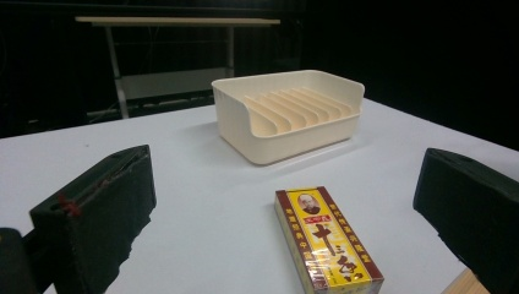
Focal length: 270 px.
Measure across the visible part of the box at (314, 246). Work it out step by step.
Physical size ≈ 6.2 cm
Edges: (292, 255), (353, 231)
Size in pixels = √((353 - 292)² + (255 - 231)²) = 66 px
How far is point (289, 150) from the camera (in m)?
0.389
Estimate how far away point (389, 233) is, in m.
0.284
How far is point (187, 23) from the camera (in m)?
1.189
